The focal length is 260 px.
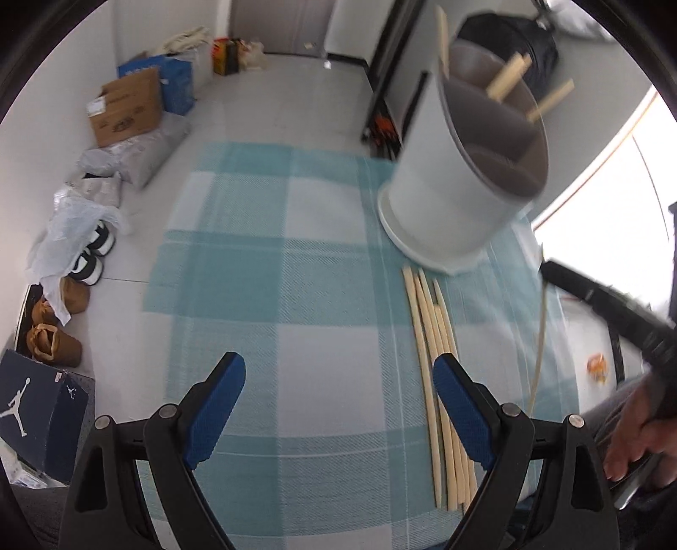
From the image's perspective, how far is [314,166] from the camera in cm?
24.4

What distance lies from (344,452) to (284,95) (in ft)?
4.952

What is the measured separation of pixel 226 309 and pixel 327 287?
0.072 m

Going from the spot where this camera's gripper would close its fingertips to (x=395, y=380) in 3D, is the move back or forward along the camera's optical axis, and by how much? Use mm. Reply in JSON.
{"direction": "forward", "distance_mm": 36}

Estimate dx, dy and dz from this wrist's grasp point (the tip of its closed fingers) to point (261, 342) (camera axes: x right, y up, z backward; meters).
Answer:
(-0.048, 0.000, -0.028)

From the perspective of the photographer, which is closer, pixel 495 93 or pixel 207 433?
pixel 207 433

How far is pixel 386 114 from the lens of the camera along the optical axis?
3.530ft

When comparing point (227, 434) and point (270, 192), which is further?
point (270, 192)

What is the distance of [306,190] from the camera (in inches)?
8.88

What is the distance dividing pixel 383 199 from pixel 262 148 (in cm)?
14.1

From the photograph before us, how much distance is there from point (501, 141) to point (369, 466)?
0.830ft

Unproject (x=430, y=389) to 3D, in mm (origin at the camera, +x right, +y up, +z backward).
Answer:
(66, -71, -167)

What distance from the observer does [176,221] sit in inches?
7.07

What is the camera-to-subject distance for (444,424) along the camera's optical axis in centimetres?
15.6

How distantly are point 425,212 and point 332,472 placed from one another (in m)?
0.182

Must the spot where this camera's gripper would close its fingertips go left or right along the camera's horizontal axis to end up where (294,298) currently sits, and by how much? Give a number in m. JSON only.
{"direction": "left", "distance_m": 0.030}

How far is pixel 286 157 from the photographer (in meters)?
0.241

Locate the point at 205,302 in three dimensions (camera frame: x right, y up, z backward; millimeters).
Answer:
(-89, -9, -160)

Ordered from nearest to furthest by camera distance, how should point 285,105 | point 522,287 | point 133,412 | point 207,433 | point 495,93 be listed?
point 207,433 → point 133,412 → point 495,93 → point 522,287 → point 285,105

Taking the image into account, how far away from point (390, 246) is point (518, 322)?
0.153m

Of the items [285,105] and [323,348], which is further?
[285,105]

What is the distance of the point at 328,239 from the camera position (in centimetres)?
20.6

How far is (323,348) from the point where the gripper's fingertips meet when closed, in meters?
0.037

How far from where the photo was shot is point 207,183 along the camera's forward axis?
0.204m

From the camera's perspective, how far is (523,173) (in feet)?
0.448

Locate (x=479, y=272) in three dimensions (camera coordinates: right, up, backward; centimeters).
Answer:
(14.0, 1.6, -23.1)

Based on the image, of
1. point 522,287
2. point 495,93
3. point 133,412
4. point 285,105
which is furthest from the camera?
point 285,105
